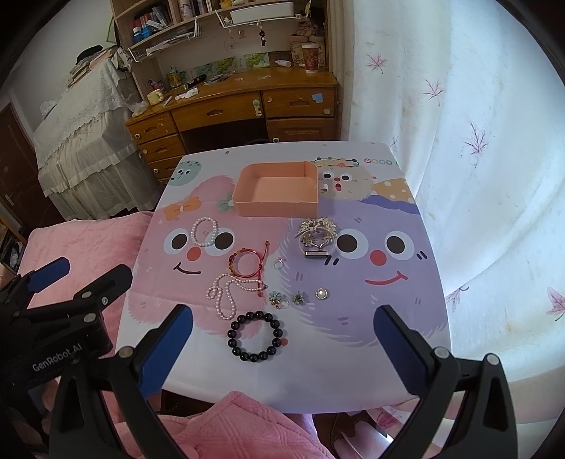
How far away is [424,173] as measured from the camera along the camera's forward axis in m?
0.371

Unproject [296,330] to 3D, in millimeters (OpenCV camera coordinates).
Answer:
(20, 142, 331)

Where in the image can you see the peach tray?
(247, 204)

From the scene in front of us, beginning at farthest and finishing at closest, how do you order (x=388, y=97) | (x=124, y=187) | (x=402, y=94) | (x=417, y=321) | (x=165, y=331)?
1. (x=124, y=187)
2. (x=388, y=97)
3. (x=402, y=94)
4. (x=417, y=321)
5. (x=165, y=331)

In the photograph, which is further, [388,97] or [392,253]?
[388,97]

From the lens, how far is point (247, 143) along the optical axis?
1.402 m

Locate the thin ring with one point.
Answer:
[278,263]

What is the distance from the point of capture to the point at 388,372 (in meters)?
0.274

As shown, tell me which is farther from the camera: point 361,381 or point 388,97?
point 388,97

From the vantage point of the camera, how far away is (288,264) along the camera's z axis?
39.5cm

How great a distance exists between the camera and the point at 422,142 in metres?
0.375

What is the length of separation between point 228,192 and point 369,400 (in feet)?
1.737

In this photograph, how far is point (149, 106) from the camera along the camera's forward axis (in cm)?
92.5

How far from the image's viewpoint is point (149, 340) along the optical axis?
0.074 meters

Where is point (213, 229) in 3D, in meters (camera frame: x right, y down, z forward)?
(-0.154, -0.031, 0.457)

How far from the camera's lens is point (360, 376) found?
0.279 meters

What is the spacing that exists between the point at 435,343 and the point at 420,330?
0.041m

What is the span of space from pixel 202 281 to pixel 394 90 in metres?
0.686

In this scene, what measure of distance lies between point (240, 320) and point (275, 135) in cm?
96.2
